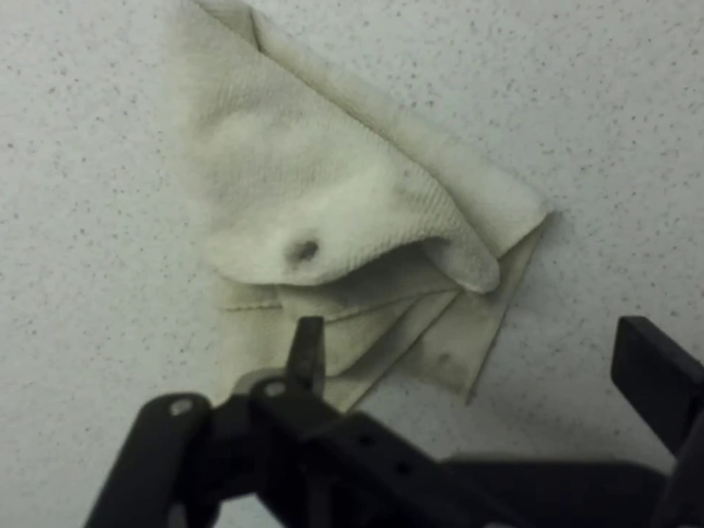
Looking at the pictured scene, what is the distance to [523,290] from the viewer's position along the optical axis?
0.236 metres

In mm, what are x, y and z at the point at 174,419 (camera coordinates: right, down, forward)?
(-34, 30, 104)

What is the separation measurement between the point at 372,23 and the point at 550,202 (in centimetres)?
10.4

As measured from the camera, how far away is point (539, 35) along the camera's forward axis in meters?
0.209

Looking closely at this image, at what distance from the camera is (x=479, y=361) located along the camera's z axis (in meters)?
0.248

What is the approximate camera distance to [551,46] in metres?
0.209

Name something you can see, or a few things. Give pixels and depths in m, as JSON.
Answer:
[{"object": "cloth", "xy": [361, 182], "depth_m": 0.191}]

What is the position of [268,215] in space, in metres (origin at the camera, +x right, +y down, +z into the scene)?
(-0.031, -0.018, 0.201)

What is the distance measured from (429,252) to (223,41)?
106mm

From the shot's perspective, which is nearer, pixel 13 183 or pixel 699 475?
pixel 699 475

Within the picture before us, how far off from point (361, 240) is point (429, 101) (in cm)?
8.0

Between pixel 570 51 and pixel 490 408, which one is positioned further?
pixel 490 408

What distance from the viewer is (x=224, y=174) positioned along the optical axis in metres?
0.198

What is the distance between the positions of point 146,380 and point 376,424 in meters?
0.224

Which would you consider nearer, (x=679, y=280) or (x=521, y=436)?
(x=679, y=280)

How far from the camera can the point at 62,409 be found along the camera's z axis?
0.988ft

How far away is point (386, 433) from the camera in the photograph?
9.4 cm

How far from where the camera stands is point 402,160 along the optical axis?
194 mm
